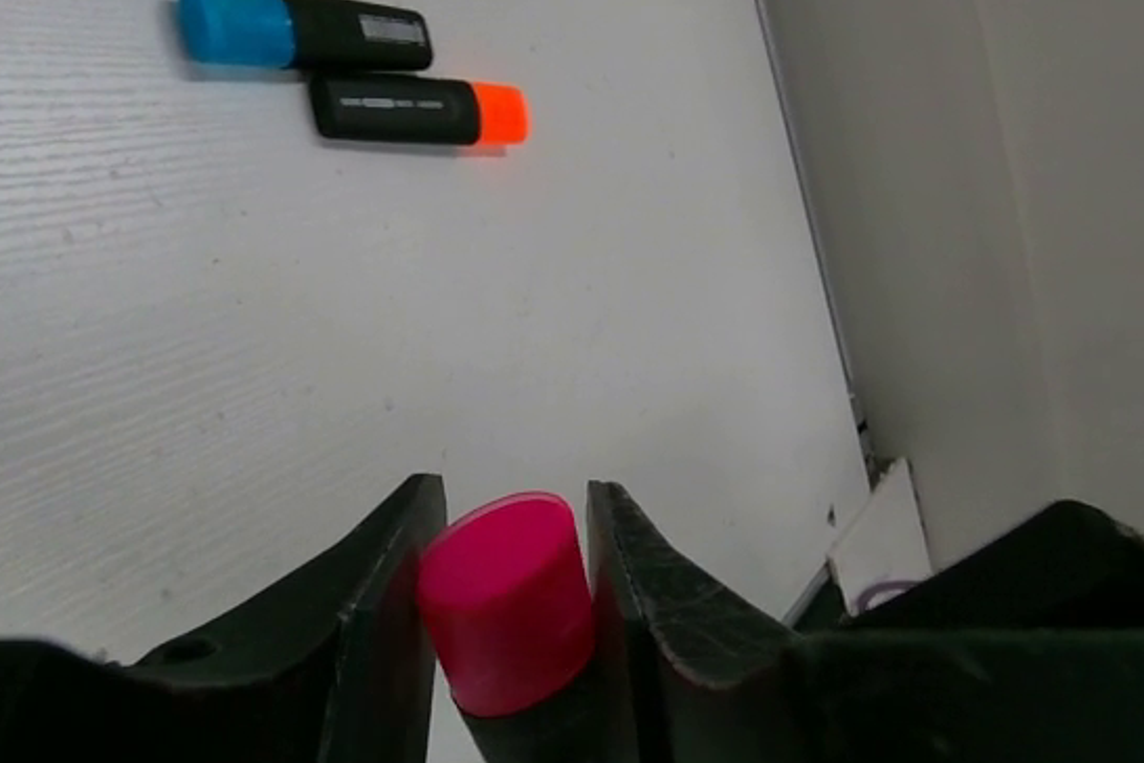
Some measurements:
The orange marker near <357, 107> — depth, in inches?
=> Around 11.9 inches.
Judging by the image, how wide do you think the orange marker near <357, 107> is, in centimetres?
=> Around 2.5 centimetres.
